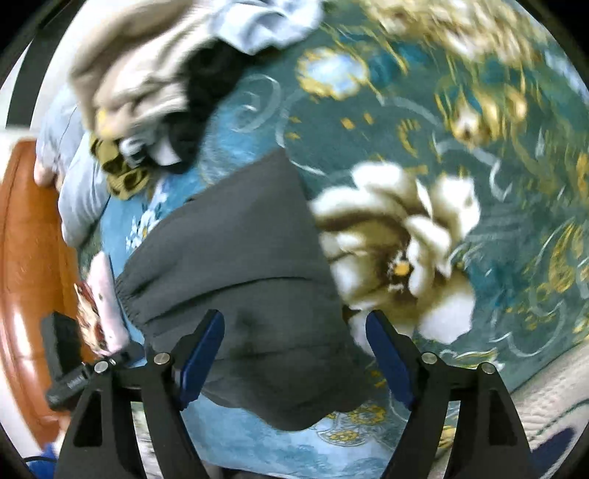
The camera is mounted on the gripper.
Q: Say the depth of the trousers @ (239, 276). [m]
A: 0.142 m
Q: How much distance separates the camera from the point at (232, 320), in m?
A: 0.138 m
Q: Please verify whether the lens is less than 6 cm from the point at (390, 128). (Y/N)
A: N
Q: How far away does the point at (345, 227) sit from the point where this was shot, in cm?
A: 15.3 cm
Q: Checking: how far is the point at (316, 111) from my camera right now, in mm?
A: 159 mm
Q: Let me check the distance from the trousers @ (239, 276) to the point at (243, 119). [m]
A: 0.157 m
